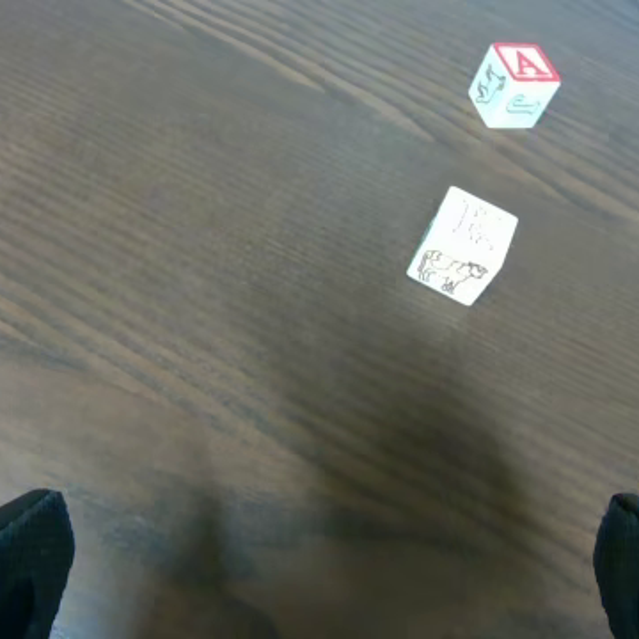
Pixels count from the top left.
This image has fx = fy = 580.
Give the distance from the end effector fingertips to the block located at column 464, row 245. 14.8 cm
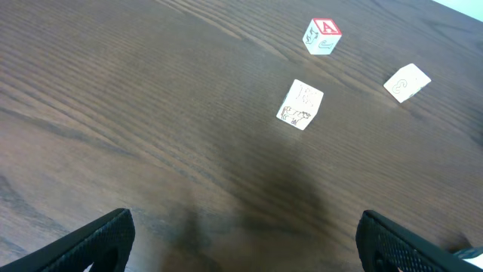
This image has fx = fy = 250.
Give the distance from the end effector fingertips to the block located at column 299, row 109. 14.6 cm
